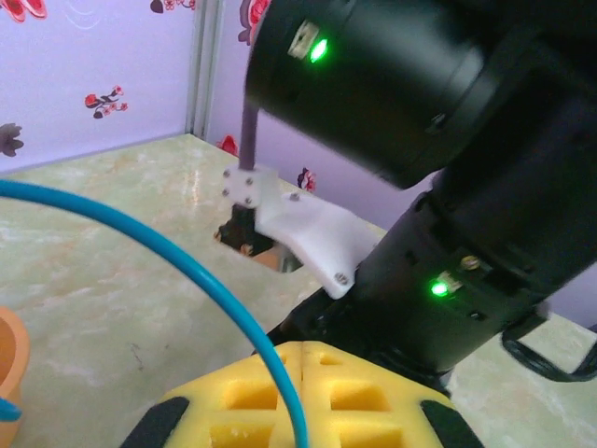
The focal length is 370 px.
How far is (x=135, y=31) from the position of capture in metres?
0.528

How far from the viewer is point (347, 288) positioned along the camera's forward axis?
0.502ft

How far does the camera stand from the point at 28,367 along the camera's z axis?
0.817ft

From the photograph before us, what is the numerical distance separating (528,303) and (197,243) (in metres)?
0.342

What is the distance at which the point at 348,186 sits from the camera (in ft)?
2.018

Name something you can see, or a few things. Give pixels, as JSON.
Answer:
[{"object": "blue cable", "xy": [177, 252]}]

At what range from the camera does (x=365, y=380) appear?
7.0cm

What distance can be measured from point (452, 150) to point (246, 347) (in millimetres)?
256

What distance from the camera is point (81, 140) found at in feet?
1.739

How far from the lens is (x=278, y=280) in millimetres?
387

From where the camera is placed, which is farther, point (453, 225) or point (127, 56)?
point (127, 56)

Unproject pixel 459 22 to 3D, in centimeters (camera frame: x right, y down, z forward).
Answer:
(4.0, -4.9, 8.9)

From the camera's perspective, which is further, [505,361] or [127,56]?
[127,56]

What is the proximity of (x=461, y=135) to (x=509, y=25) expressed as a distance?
0.092 feet

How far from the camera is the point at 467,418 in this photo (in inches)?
11.81

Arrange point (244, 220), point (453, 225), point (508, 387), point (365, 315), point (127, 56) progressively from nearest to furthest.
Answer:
point (453, 225) → point (365, 315) → point (244, 220) → point (508, 387) → point (127, 56)

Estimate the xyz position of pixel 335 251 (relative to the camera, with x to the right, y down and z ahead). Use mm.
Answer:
(17, 13, 166)

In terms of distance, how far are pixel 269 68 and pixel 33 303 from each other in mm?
302
